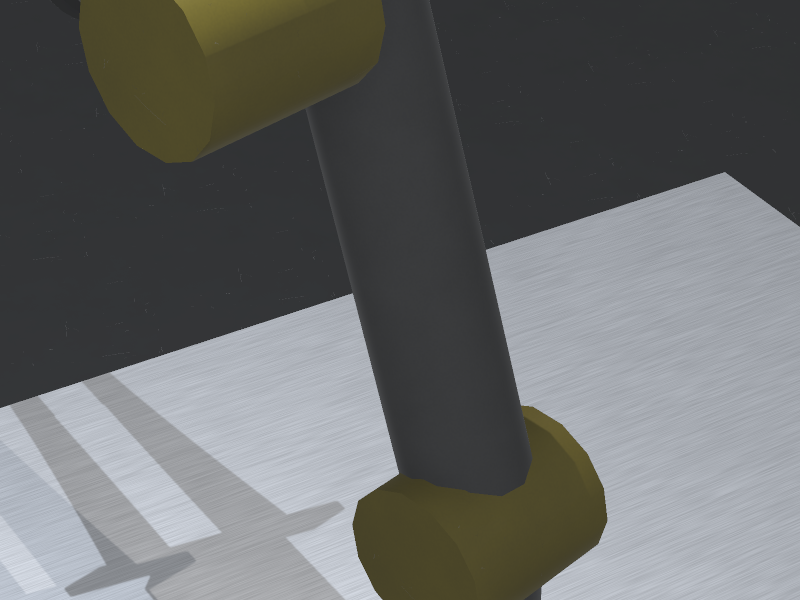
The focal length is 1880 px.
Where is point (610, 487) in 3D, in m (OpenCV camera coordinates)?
(0.104, 0.093, 0.926)

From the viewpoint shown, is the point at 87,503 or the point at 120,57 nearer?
the point at 120,57

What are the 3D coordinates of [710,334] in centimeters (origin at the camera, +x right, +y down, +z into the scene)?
(17.0, 1.9, 103.0)

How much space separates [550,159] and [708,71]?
33.6 centimetres

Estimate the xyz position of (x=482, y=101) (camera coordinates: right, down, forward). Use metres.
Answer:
(0.112, -0.269, 2.543)

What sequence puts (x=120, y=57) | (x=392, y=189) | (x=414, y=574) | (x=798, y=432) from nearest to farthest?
(x=120, y=57) → (x=392, y=189) → (x=414, y=574) → (x=798, y=432)

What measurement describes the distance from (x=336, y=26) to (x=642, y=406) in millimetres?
466

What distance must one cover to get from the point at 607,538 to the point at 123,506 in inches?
9.23

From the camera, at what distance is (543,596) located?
86.4 cm

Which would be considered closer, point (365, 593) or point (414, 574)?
point (414, 574)

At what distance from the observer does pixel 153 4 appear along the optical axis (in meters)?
0.53

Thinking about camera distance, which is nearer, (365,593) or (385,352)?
(385,352)

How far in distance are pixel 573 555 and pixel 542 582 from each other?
0.02 m

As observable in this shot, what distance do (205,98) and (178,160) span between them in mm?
31

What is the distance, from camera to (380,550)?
672mm

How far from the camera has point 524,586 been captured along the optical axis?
0.66m

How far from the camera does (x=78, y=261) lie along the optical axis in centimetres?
222.5

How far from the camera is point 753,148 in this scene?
2447 mm

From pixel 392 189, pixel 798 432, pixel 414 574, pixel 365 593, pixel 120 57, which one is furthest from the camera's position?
pixel 798 432

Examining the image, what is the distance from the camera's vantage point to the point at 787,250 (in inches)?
43.23

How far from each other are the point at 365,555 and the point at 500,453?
0.07 metres

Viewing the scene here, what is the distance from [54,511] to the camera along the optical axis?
2.983 ft

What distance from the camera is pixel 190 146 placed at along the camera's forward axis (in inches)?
21.66
